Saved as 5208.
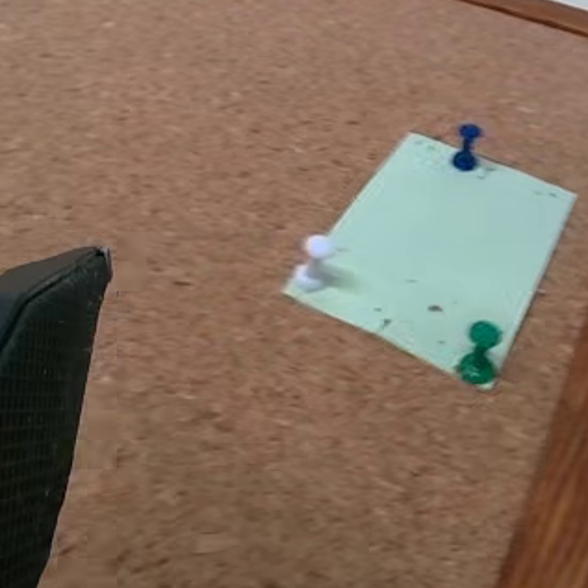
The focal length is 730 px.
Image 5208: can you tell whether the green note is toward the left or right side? right
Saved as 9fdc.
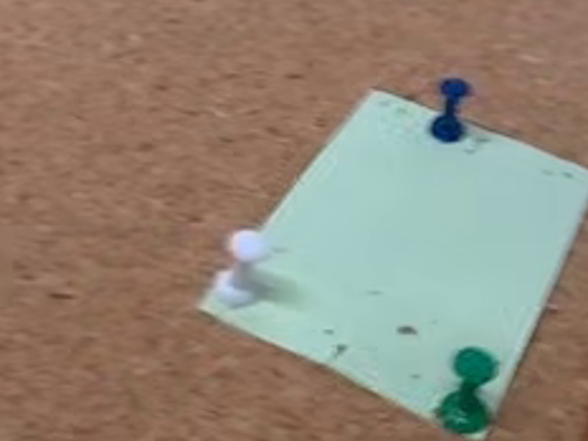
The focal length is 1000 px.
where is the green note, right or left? right
